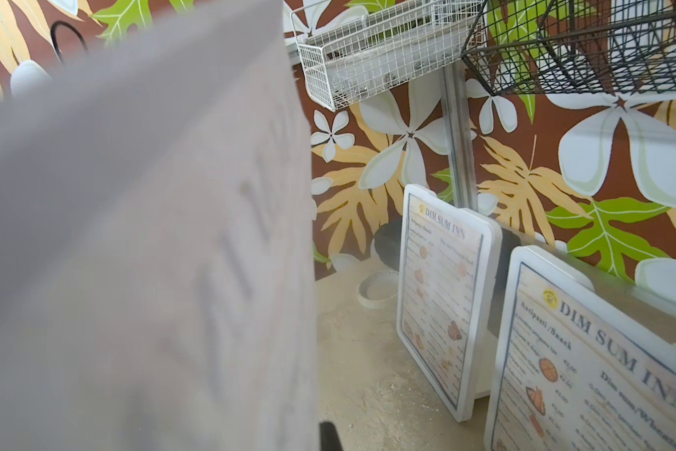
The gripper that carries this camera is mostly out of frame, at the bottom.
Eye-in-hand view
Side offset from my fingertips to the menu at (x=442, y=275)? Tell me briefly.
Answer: For the menu at (x=442, y=275): 141mm right.
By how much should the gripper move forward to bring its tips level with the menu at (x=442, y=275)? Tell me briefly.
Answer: 259mm.
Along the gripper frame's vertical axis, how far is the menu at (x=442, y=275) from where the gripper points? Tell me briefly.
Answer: The gripper should go 100mm down.
